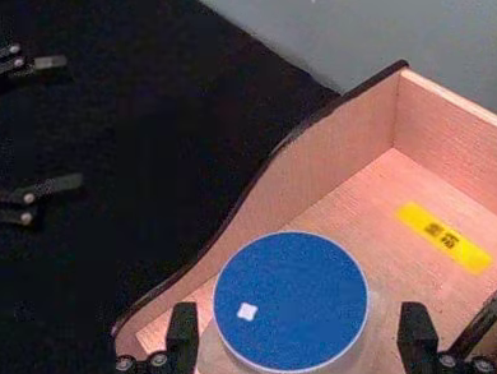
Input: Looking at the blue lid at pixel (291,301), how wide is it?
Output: 5 centimeters
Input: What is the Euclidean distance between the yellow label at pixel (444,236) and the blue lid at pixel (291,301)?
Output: 11 centimeters
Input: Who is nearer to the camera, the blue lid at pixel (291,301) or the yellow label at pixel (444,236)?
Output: The blue lid
